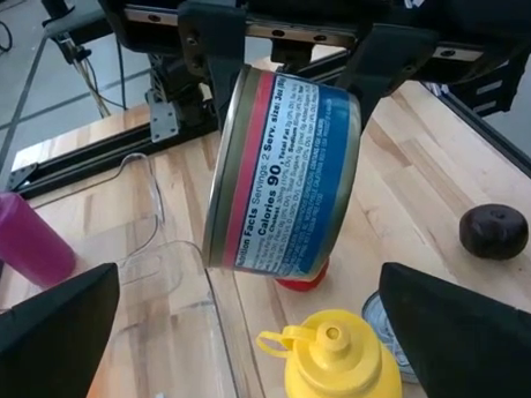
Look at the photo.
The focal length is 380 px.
- vertical distance from gripper axis to the blue-and-red labelled can (end-effector frame)? Use cm. Format: JSON Positive means up.
- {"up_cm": 2.6}
- Please find the distance between the dark round fruit and the gripper's fingertips. Use cm. Format: JSON
- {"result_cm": 35.4}
- Distance of the blue-and-red labelled can from the lens? Use cm. Format: JSON
- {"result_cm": 12.1}
- Lateral offset, tool tip to the blue-and-red labelled can? Use cm. Format: JSON Use signs: + is left.
- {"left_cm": -1.2}
